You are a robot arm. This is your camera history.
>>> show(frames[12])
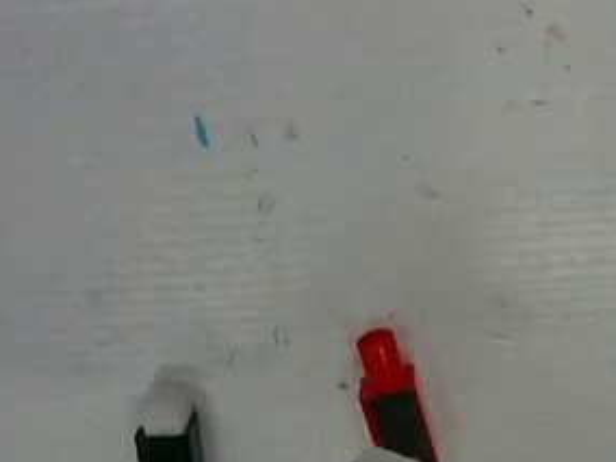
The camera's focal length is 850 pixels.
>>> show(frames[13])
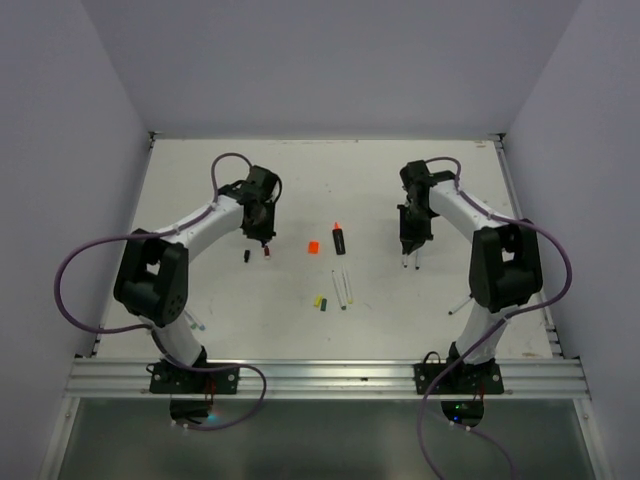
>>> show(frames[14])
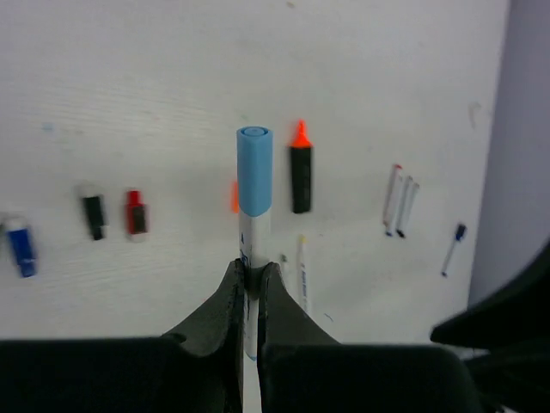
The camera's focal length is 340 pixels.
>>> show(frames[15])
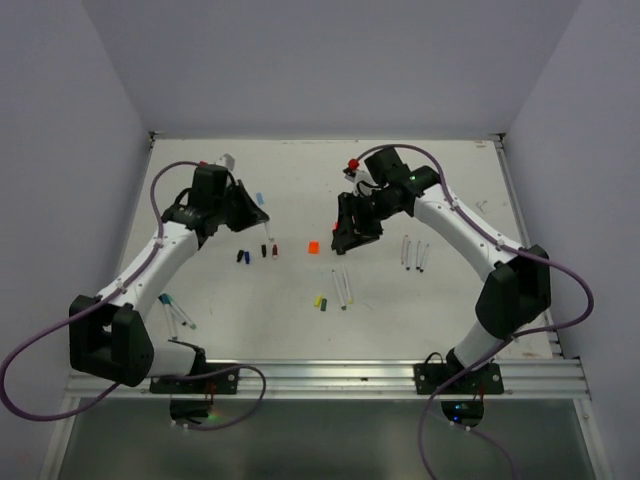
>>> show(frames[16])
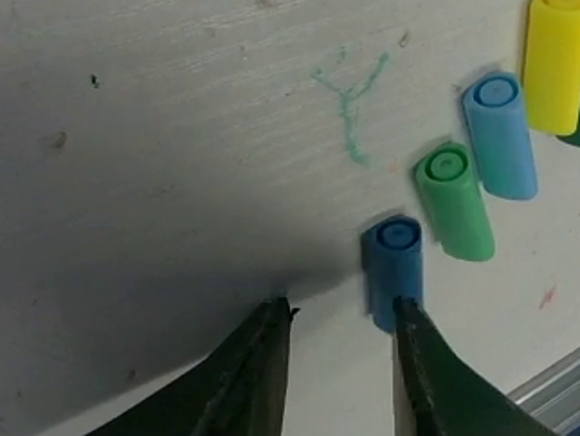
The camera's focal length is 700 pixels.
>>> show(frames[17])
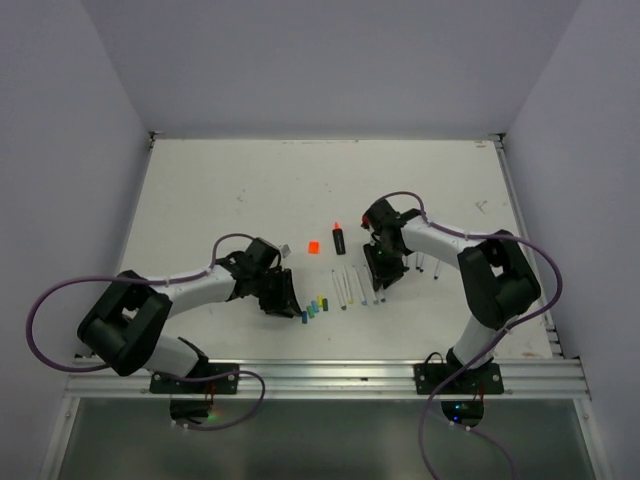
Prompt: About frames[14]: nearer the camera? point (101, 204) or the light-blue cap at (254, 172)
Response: The light-blue cap at (254, 172)

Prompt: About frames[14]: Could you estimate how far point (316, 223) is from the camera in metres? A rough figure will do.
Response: Around 0.40 metres

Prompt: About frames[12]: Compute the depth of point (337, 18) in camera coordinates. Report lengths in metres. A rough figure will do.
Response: Around 0.17 metres

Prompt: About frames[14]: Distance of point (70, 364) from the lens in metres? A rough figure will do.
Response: Around 0.03 metres

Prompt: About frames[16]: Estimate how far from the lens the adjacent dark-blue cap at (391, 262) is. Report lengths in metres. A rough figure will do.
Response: Around 0.15 metres

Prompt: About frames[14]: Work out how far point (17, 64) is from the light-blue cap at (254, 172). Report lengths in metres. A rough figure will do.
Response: Around 0.20 metres

